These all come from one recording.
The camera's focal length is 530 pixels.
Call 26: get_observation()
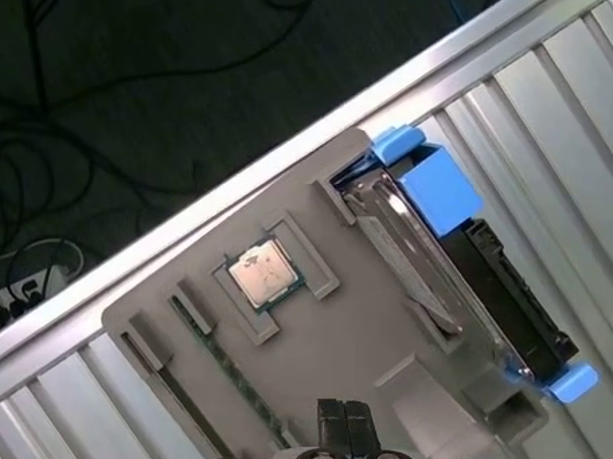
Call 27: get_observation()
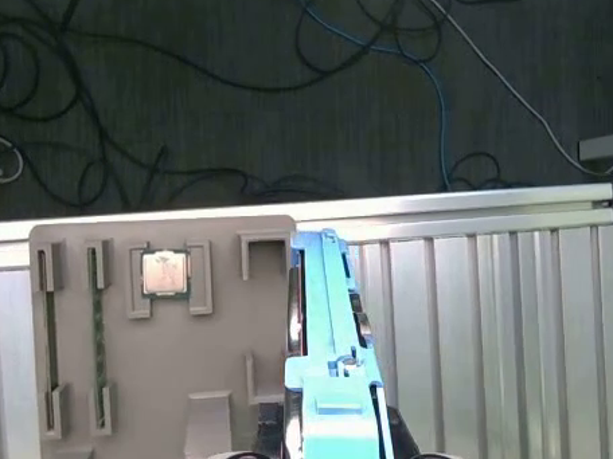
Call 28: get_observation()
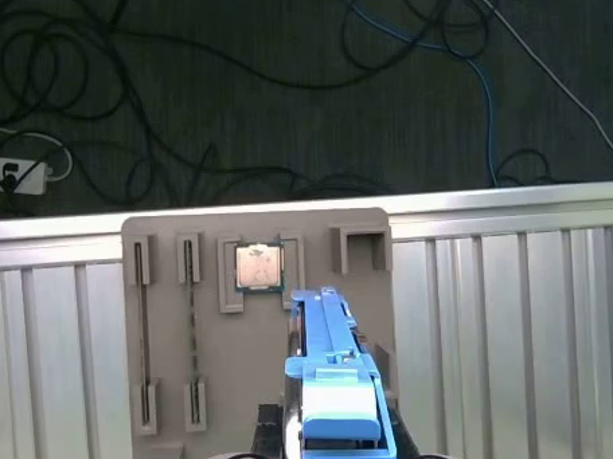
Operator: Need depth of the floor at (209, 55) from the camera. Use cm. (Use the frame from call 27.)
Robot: 123.5
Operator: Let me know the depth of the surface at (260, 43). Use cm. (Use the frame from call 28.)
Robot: 123.6
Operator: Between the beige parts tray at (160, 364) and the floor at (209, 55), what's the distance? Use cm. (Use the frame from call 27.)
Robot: 97.1
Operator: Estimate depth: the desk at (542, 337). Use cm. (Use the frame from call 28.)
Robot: 44.9
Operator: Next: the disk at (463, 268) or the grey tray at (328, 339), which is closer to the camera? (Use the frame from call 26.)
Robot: disk
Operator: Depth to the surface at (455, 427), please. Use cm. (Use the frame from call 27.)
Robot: 46.7
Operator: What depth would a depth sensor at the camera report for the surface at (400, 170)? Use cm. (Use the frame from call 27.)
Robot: 131.6
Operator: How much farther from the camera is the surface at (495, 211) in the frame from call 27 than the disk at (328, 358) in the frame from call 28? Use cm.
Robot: 32.6
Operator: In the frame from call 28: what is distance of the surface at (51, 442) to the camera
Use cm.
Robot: 40.7
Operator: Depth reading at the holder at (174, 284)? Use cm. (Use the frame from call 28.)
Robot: 40.2
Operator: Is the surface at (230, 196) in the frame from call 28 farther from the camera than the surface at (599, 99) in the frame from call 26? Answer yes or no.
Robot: yes
